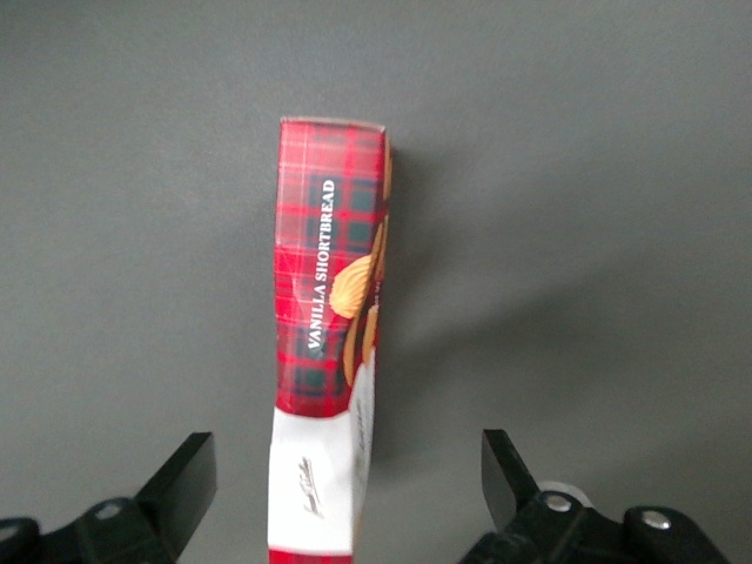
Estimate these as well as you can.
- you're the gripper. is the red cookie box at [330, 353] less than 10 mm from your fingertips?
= Nope
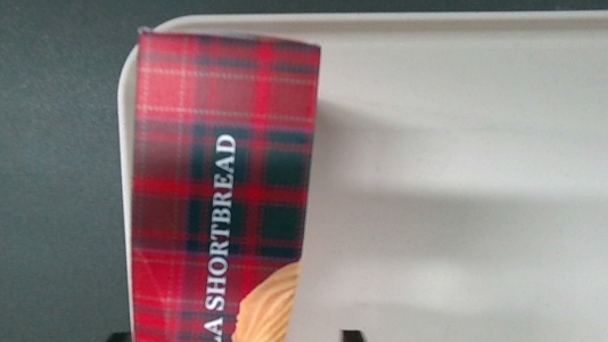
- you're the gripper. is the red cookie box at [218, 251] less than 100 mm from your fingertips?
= Yep
